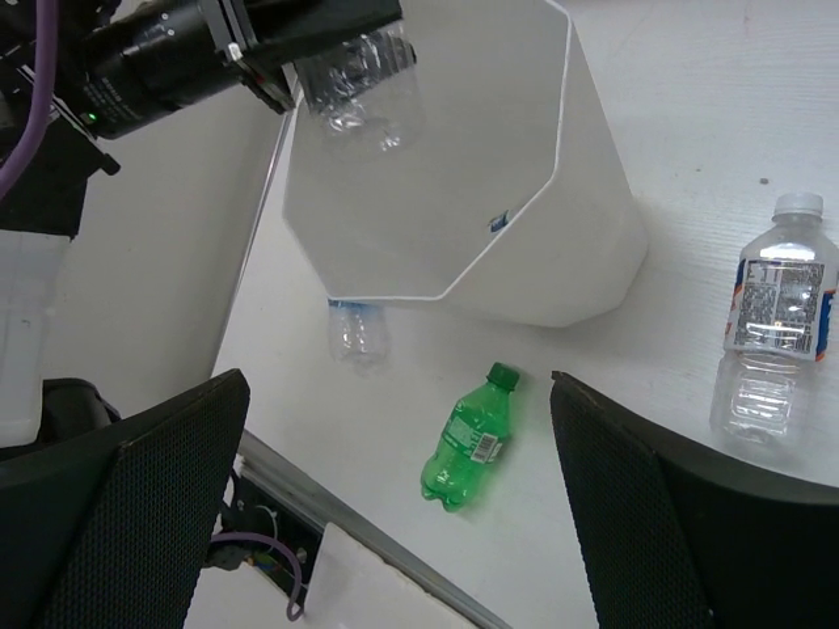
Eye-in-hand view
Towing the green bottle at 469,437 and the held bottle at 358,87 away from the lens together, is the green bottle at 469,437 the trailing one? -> no
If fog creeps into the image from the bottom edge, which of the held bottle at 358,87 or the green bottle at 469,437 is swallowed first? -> the green bottle
